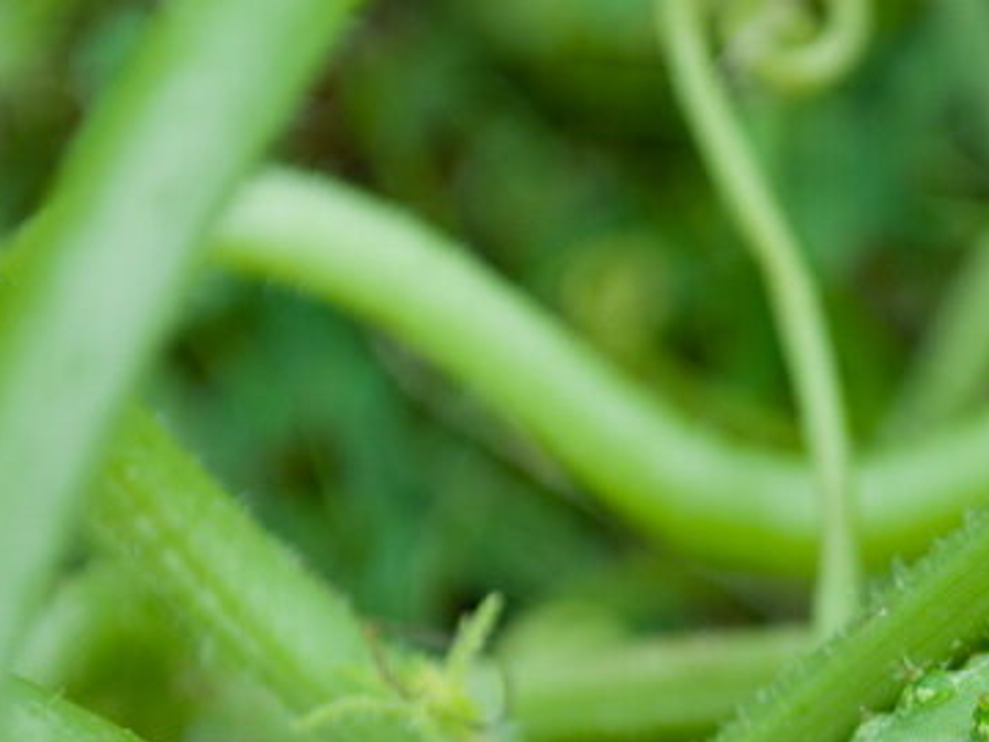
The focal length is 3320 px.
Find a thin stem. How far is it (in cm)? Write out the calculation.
Pixel: (619, 410)
Endpoints: (215, 245), (965, 509)
Size in pixels = √((965 − 215)² + (509 − 245)²) = 795 px
Physical size ≈ 7.9 cm
Depth = focal length × physical size / size in pixels = 3320 × 7.9 / 795 = 33.0 cm
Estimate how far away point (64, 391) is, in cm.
17.7
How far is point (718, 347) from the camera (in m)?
0.419
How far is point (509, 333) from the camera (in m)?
0.328
